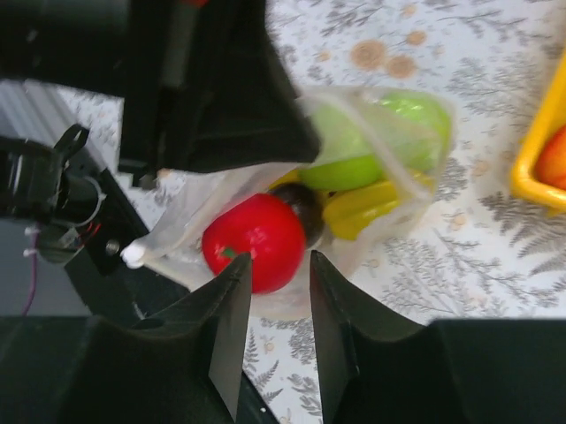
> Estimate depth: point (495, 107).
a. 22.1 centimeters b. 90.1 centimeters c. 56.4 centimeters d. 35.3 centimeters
d.
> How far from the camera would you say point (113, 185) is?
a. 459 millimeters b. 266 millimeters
a.
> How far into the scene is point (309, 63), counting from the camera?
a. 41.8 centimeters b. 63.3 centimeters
a.
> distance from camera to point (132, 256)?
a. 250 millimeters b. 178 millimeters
a.
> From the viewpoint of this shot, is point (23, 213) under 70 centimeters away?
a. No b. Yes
b.
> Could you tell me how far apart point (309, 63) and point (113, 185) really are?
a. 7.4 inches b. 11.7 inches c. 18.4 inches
b.
